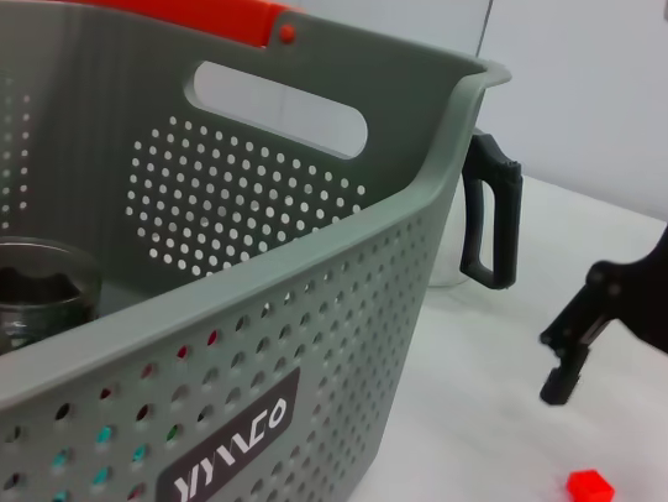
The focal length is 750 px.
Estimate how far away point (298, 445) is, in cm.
24.0
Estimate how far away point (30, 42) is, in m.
0.394
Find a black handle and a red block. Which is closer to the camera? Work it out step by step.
Black handle: pixel (485, 165), depth ≈ 51.3 cm
Red block: pixel (584, 480), depth ≈ 36.2 cm
Depths: 36.2 < 51.3
Closer to the camera: red block
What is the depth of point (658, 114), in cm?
83.8
